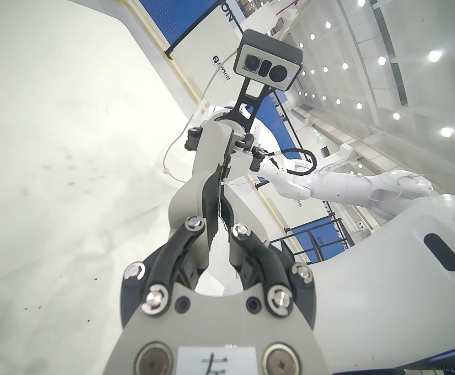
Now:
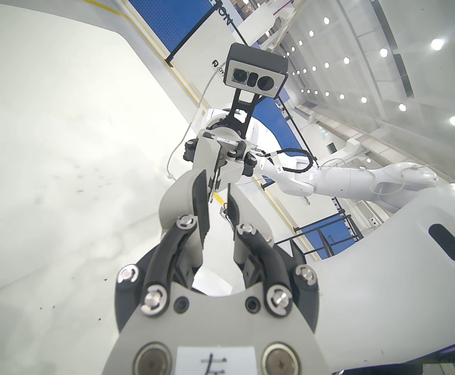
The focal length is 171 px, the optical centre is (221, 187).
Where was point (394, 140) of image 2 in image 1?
[386, 147]
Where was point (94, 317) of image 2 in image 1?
[83, 318]
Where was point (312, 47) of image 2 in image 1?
[312, 50]
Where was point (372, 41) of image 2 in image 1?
[371, 48]
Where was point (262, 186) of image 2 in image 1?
[256, 185]
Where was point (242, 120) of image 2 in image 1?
[247, 116]
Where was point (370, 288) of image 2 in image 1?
[363, 293]
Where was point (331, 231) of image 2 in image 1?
[321, 233]
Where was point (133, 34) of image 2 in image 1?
[133, 23]
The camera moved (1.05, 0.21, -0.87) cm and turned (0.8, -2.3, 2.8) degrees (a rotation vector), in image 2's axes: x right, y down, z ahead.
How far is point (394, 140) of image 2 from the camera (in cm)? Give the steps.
Match in image 1: (386, 147)
Lens distortion: too large to triangulate
Depth ≈ 461.5 cm
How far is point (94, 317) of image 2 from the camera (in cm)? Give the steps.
Match in image 1: (83, 318)
Lens distortion: too large to triangulate
Depth ≈ 19.3 cm
